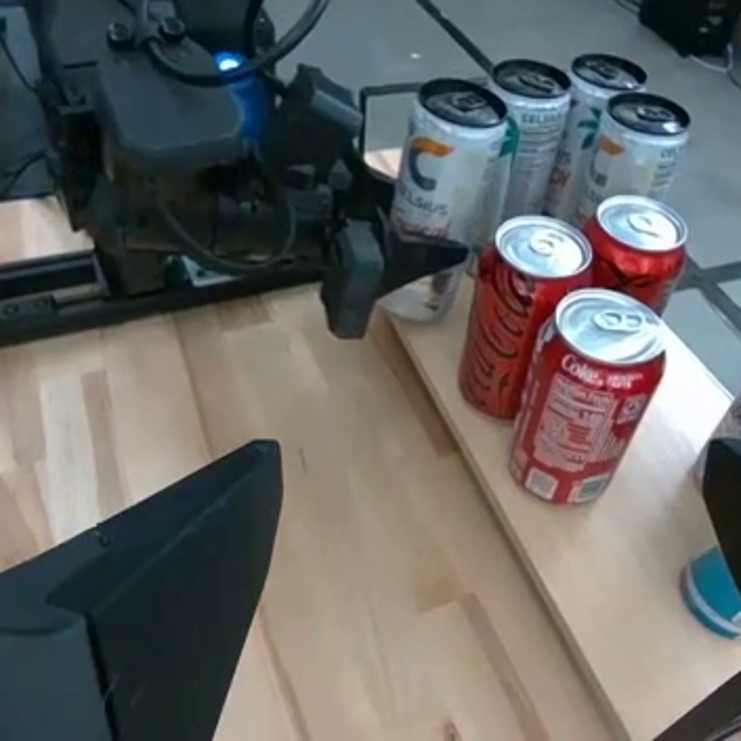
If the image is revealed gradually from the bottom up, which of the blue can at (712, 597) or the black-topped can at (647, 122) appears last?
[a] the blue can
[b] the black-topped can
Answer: [b] the black-topped can
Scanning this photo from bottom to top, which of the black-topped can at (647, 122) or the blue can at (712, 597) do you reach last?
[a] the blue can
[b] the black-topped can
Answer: [b] the black-topped can
